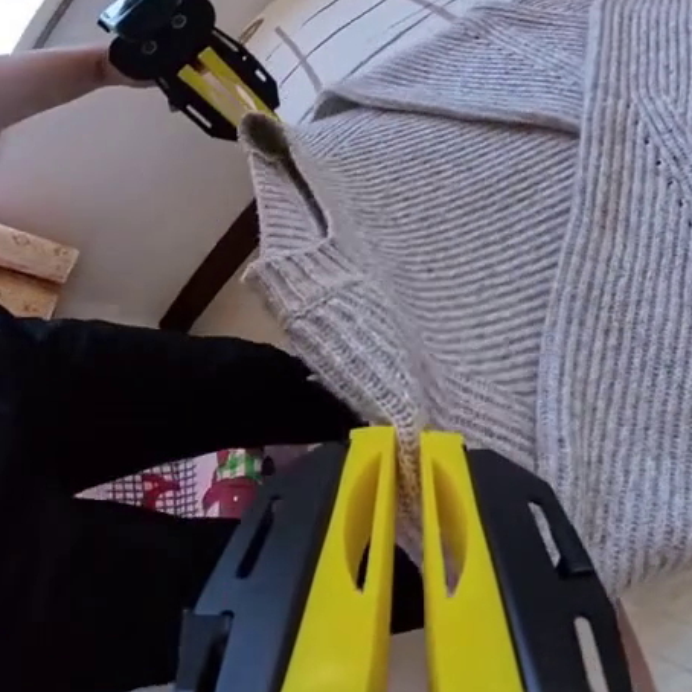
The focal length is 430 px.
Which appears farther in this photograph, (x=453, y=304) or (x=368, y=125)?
(x=368, y=125)

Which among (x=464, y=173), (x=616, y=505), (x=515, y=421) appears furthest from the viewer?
(x=464, y=173)

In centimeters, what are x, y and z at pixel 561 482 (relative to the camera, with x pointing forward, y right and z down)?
(18.4, 10.6, 6.2)

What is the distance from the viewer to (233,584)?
0.073 m

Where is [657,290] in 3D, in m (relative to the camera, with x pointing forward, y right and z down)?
(0.191, 0.158, -0.041)

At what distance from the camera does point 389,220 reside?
0.333 metres

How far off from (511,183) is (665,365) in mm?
166

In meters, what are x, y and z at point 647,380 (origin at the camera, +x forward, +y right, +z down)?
(0.181, 0.148, 0.007)

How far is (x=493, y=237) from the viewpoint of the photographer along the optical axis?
0.279m

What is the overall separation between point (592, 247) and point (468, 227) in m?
0.093

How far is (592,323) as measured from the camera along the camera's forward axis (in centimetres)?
20.8

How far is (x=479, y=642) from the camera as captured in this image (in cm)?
5.6

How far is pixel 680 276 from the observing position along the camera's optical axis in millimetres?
184

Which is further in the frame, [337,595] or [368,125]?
[368,125]

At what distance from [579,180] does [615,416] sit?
0.146 meters

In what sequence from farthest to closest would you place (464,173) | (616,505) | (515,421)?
(464,173) → (515,421) → (616,505)

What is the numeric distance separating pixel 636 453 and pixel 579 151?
0.187 metres

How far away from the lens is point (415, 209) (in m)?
0.326

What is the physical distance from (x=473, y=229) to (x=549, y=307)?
89 millimetres

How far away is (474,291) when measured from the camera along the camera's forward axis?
10.76 inches

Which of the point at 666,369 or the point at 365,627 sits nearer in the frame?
the point at 365,627

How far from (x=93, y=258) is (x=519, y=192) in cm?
166.6

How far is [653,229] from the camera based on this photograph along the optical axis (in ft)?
0.661
